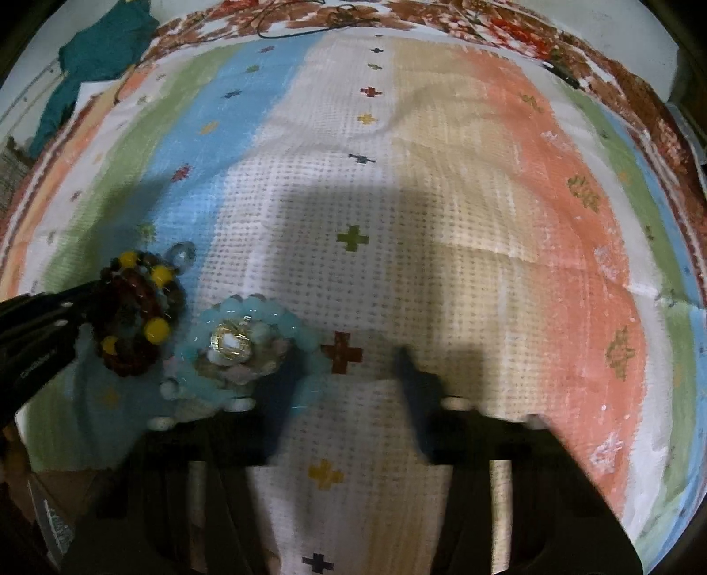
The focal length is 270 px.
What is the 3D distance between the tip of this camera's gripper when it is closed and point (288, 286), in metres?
0.050

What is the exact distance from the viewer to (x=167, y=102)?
21.5 centimetres

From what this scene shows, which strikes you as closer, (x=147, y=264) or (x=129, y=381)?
(x=129, y=381)

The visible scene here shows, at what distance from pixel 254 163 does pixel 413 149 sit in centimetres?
10.6

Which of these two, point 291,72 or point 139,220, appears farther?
point 291,72

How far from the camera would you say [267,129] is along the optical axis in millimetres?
176

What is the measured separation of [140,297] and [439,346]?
0.171 m

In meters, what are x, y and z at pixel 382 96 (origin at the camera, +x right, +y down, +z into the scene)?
(0.025, -0.168, 0.194)

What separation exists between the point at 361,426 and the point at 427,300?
2.59 inches

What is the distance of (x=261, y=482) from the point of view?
9.8 cm

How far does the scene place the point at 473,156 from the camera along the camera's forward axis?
16.2 centimetres

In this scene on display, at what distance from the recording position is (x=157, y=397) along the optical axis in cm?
11.3

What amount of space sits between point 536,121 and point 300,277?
280mm

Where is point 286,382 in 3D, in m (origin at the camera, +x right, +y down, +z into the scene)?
(-0.026, 0.036, 0.099)

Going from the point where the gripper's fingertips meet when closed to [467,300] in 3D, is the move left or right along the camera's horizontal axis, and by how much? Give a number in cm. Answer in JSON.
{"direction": "right", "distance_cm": 5.6}

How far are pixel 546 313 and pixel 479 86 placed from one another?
0.819 ft

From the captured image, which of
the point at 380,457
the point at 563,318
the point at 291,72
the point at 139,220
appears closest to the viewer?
the point at 380,457

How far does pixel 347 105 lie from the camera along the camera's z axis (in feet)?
0.614

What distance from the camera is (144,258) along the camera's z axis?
5.42 inches

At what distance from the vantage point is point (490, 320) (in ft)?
0.404

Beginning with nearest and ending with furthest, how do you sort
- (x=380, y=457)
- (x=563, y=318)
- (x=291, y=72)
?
1. (x=380, y=457)
2. (x=563, y=318)
3. (x=291, y=72)

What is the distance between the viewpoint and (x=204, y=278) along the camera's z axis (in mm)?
134

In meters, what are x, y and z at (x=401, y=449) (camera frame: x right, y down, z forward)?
(0.021, 0.071, 0.104)

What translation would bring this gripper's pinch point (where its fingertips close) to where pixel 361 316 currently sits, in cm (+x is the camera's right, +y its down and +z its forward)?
(0.3, -2.4, -0.4)

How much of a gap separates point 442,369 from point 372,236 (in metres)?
0.074

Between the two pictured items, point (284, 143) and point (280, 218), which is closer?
point (280, 218)

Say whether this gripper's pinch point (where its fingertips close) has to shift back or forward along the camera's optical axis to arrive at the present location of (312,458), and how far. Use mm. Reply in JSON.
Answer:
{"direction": "back", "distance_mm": 26}
